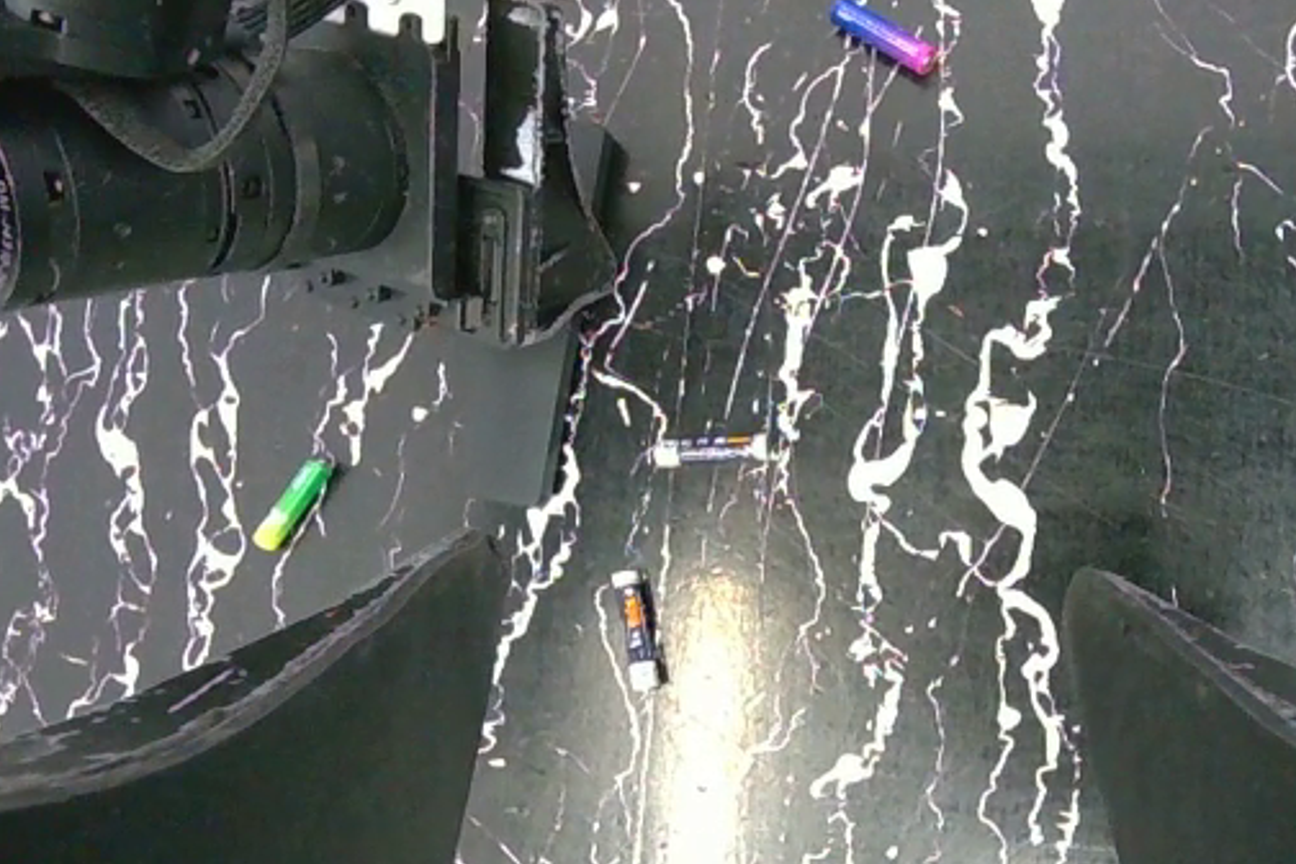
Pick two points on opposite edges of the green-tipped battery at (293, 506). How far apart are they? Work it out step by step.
Actual span ≈ 4.6 cm
Opposite edges: (262, 550), (327, 460)
Span in the image = √((327 − 262)² + (550 − 460)²) = 111 px
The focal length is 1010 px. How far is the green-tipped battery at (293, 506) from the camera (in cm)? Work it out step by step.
Distance = focal length × actual span / span in the image = 1010 × 4.6 / 111 = 41.9 cm
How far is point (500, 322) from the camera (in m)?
0.306
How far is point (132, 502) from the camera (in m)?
0.443
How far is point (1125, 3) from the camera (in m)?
0.348
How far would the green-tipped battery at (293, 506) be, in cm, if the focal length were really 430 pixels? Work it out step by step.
Distance = focal length × actual span / span in the image = 430 × 4.6 / 111 = 17.8 cm
